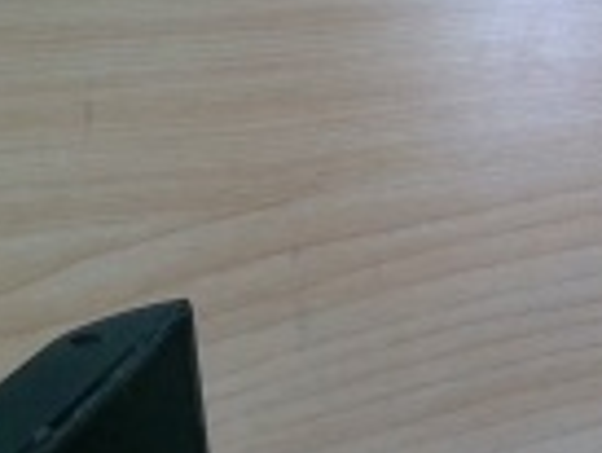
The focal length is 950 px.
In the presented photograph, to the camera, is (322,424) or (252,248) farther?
(252,248)

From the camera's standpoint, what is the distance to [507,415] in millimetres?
169

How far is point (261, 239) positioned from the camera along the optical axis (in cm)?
20.5

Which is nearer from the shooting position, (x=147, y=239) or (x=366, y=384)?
(x=366, y=384)

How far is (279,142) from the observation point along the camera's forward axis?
223 mm

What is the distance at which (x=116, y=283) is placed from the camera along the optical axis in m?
0.202

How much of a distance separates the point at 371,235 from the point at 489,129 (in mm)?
41

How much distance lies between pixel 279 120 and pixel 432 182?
0.040 meters

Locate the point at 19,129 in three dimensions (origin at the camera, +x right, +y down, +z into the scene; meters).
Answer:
(-0.060, -0.021, 0.235)

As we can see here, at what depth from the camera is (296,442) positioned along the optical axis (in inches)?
6.79

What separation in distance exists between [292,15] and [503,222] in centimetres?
8.7

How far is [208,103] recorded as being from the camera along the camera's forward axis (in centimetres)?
23.4

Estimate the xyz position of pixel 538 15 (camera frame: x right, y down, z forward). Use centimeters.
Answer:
(6.1, -5.5, 24.4)

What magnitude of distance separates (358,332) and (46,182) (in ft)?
0.259

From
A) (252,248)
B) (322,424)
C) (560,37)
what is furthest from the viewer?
(560,37)

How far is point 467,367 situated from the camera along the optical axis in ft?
0.581

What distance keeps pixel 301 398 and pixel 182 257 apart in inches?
1.69

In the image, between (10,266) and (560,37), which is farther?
(560,37)

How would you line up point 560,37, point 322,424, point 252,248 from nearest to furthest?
point 322,424
point 252,248
point 560,37

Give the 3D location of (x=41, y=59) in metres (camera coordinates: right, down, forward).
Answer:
(-0.059, -0.039, 0.251)

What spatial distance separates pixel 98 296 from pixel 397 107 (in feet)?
0.256

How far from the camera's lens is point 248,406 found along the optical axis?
0.586 feet

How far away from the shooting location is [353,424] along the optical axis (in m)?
0.173
